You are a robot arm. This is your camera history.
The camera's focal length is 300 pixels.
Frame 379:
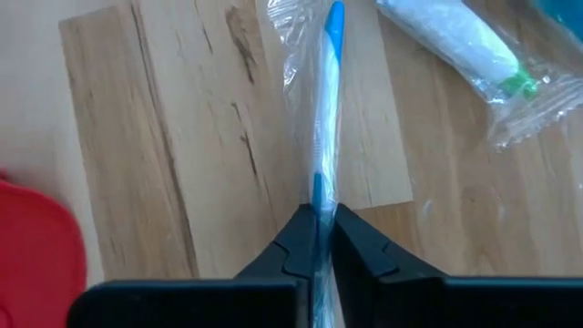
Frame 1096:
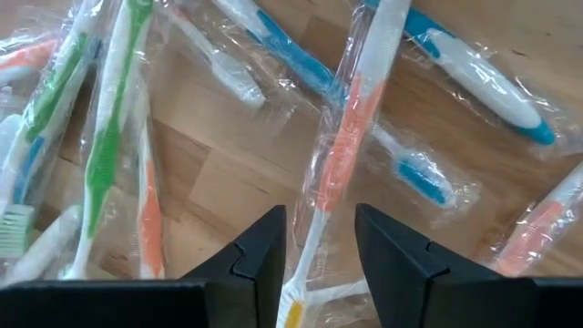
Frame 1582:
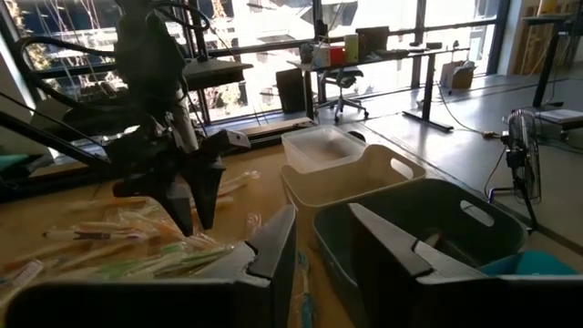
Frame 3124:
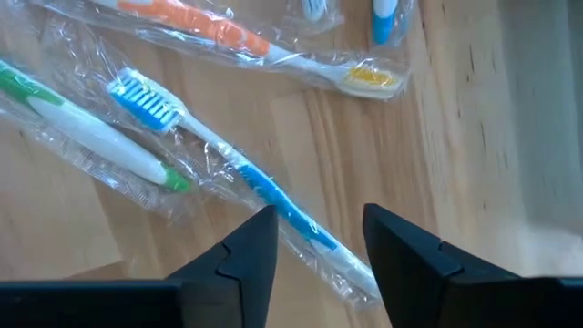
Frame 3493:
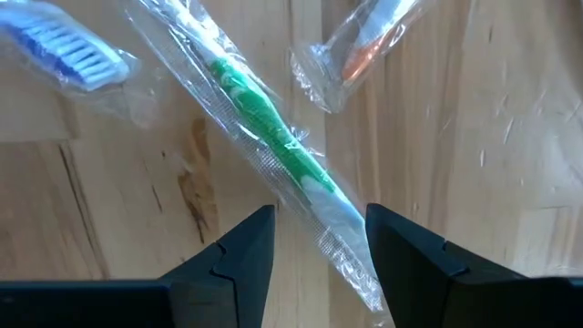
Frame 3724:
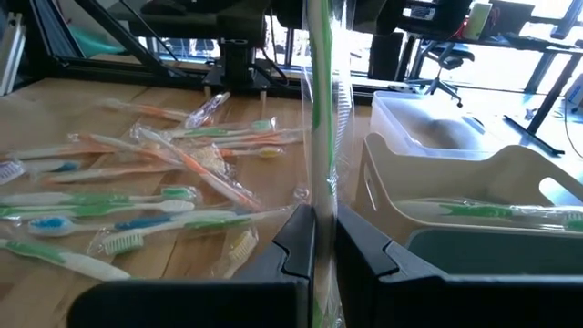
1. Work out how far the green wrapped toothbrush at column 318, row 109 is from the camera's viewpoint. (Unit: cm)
About 9.0 centimetres.
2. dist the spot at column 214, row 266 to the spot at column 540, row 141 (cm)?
About 317.0 centimetres.
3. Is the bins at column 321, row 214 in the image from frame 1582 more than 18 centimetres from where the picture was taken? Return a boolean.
True
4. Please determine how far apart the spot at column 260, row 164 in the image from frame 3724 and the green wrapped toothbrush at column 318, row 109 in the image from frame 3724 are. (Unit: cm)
About 29.7 centimetres.
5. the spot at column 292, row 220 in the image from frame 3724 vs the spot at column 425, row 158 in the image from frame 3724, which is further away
The spot at column 425, row 158 in the image from frame 3724.
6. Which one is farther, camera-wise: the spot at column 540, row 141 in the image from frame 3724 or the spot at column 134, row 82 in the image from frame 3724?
The spot at column 540, row 141 in the image from frame 3724.
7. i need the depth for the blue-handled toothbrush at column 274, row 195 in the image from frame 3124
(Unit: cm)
About 14.1 centimetres.
